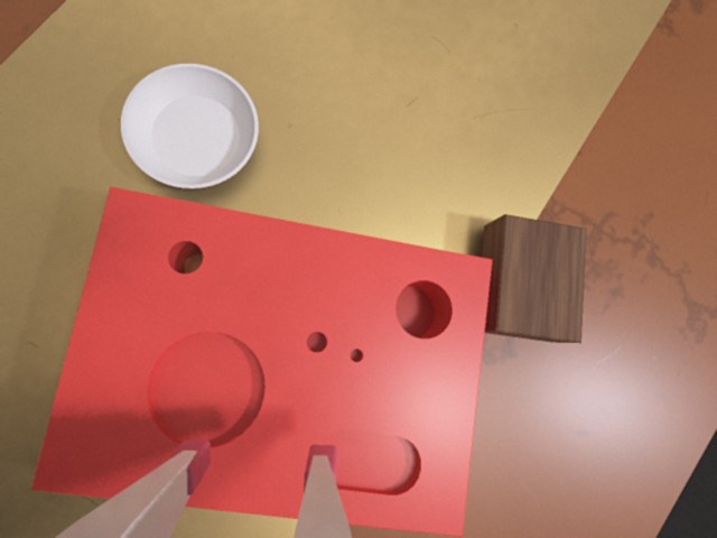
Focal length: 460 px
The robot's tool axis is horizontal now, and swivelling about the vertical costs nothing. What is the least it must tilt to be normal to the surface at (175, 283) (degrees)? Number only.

90

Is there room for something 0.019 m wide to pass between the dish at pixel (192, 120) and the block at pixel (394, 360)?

No

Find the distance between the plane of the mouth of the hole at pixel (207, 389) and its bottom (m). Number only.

0.006

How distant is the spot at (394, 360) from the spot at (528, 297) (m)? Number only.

0.078

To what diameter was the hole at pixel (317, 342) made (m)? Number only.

0.010

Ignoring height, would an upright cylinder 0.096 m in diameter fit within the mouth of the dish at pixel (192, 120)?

No

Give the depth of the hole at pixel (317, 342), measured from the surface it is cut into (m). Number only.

0.010

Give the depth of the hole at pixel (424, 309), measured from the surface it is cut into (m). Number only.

0.027

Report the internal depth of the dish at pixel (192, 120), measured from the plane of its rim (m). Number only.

0.013

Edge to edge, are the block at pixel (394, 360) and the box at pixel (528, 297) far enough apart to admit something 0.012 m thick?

No

